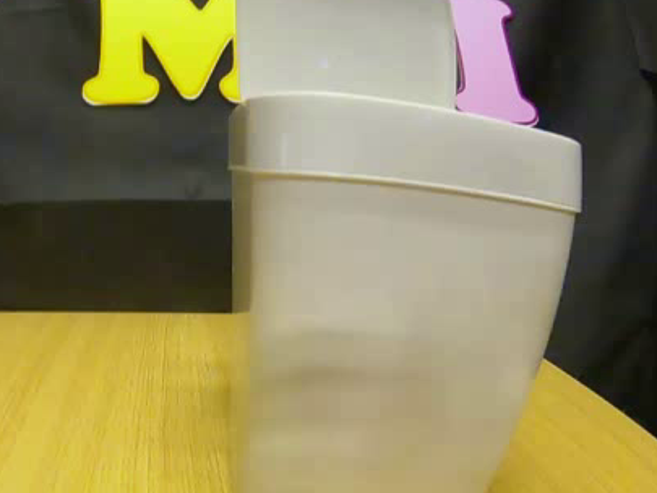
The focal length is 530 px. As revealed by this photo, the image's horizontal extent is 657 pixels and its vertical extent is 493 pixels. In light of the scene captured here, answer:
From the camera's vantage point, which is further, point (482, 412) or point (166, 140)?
point (166, 140)

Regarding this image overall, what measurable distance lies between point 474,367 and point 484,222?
8.5cm

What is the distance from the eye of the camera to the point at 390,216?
0.236 m

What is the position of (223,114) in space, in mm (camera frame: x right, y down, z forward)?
(-129, -209, 688)

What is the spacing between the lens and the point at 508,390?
10.96 inches

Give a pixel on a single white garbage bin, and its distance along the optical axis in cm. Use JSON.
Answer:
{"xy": [398, 320], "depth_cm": 24.8}

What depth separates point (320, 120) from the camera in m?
0.221

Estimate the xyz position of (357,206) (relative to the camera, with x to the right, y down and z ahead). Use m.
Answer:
(0.014, -0.020, 0.231)

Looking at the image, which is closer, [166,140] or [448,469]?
[448,469]

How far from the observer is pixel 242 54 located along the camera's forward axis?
1.273 feet

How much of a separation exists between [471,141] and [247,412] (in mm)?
193

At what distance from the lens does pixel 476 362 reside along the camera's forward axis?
10.49 inches

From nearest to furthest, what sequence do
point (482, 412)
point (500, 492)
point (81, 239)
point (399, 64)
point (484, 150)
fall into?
point (484, 150), point (482, 412), point (500, 492), point (399, 64), point (81, 239)

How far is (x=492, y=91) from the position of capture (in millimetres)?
767

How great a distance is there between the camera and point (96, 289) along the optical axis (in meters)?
0.647

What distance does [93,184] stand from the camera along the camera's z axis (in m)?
0.639

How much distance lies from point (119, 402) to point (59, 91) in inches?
19.59

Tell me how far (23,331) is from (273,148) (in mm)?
509
